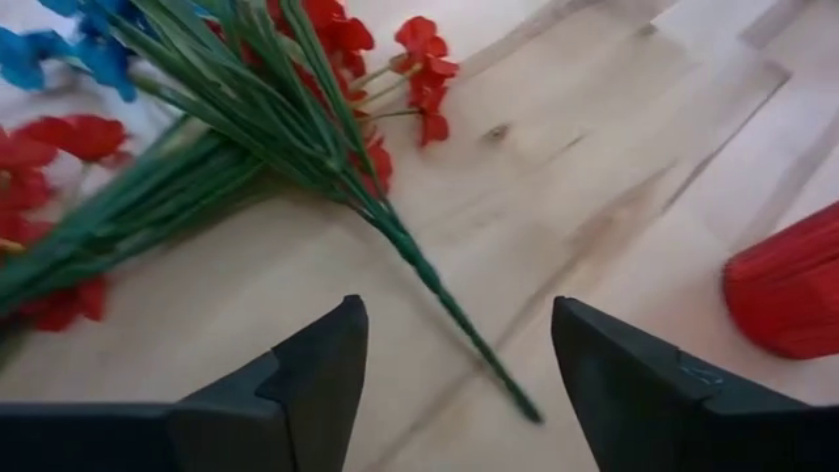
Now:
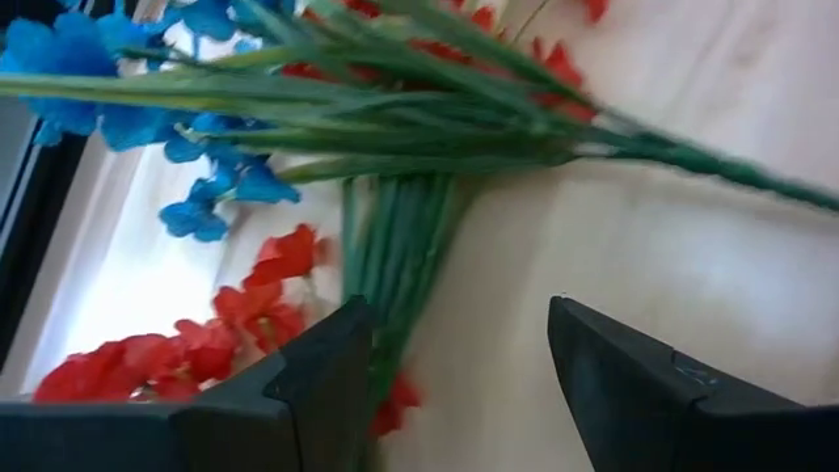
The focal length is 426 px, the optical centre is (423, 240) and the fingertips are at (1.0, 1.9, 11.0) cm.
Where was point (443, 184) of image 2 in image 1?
[252, 164]
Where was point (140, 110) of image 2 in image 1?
out of view
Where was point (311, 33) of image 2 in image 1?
[237, 9]
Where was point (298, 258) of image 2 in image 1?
[91, 144]
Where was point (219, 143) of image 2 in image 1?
[99, 12]
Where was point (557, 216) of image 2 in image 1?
[315, 243]
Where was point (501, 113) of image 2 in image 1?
[314, 138]
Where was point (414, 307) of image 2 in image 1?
[165, 228]
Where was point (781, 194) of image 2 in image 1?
[439, 297]
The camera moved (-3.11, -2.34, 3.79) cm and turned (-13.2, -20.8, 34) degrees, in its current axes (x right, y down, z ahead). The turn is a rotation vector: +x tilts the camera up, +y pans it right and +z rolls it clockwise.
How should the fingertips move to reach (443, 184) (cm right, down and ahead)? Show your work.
Same point in image 1: (252, 164)
Lens distortion: small
Without the rotation = (252, 164) rotated by (13.2, 20.8, -34) degrees = (364, 136)
Disparity in x = 364 − 443 = -79 px
Pixels from centre = 364 − 423 = -59 px
Depth = (focal length × move right − pixels from centre × move ahead) / disparity = (426 × (-3.11) − (-59) × 3.79) / (-79) = (-1324.86 − (-223.61)) / (-79) = -1101.25 / (-79) = 13.9 cm
Right of the camera = (x − centre x) × depth / focal length = (443 − 423) × 13.9 / 426 = 0.7 cm
Down from the camera = (y − centre y) × depth / focal length = (184 − 240) × 13.9 / 426 = -1.8 cm
From the fingertips = (right, down, depth) − fingertips = (0.7, -1.8, 13.9) − (1.0, 1.9, 11.0) = (-0.3, -3.7, 2.9) cm
Between the fingers? no
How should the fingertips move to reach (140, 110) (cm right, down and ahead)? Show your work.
Same point in image 1: out of view, so can't triangulate
Estimated depth ≈ 11.8 cm
Right of the camera = (x − centre x) × depth / focal length = (140 − 423) × 11.8 / 426 = -7.8 cm
Down from the camera = (y − centre y) × depth / focal length = (110 − 240) × 11.8 / 426 = -3.6 cm
From the fingertips = (right, down, depth) − fingertips = (-7.8, -3.6, 11.8) − (1.0, 1.9, 11.0) = (-8.8, -5.5, 0.8) cm
Between the fingers? no
